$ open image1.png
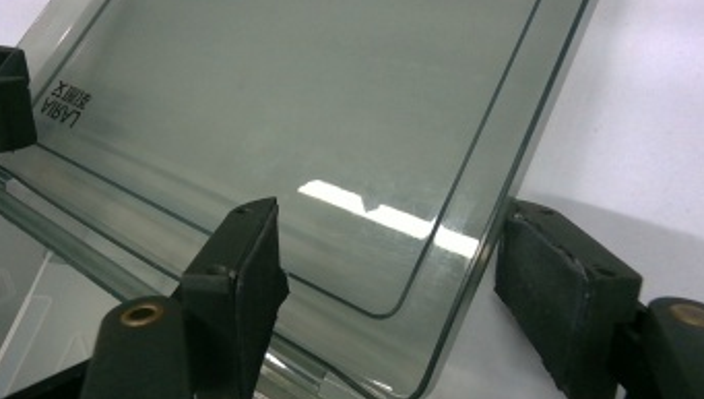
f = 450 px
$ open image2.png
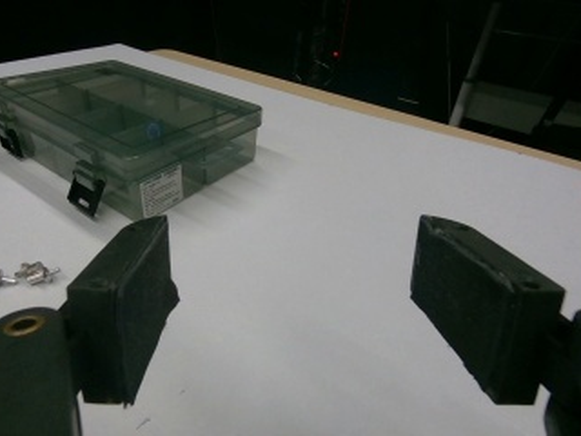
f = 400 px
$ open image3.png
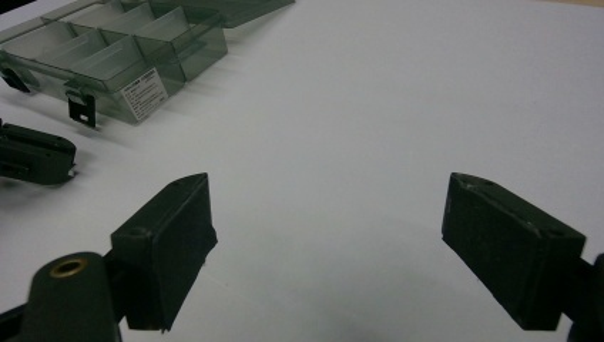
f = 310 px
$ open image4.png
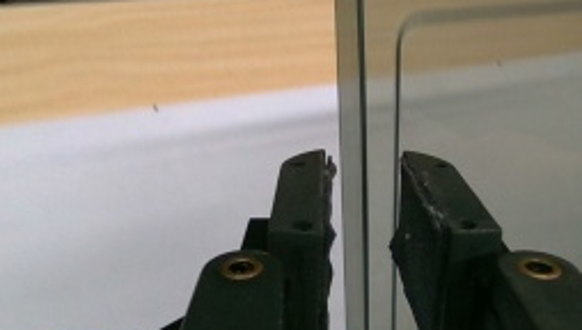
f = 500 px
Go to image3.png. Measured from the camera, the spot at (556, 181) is 175mm away.
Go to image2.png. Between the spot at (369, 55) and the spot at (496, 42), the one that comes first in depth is the spot at (496, 42).
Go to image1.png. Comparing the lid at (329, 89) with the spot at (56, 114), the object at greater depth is the spot at (56, 114).
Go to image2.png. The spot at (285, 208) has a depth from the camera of 285mm.
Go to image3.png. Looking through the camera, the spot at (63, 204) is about 198mm away.
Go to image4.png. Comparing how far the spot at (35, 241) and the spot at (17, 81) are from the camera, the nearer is the spot at (35, 241).
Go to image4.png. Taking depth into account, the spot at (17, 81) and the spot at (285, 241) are 234mm apart.
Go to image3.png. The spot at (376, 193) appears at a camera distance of 181mm.
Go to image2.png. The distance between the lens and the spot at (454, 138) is 415mm.
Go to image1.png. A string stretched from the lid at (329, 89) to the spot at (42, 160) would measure 129mm.
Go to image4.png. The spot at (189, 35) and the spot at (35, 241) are 153mm apart.
